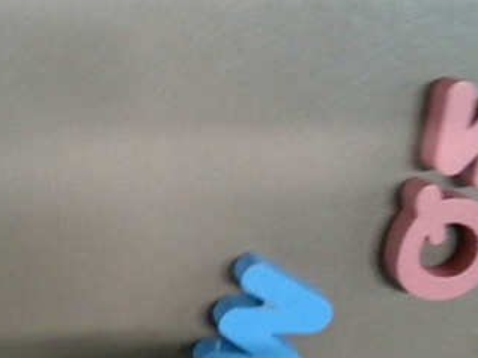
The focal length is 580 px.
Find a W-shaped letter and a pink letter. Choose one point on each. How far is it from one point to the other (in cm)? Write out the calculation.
W-shaped letter: at (280, 306), depth ≈ 16.6 cm
Pink letter: at (430, 208), depth ≈ 16.3 cm
Difference across the image ≈ 5.0 cm
Depth difference = 16.6 - 16.3 = 0.3 cm
Straight-line distance = √(difference across the image² + depth difference²) = √(5.0² + 0.3²) = 5.0 cm
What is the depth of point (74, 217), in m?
0.154
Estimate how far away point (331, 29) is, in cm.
14.7
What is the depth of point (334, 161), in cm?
16.1
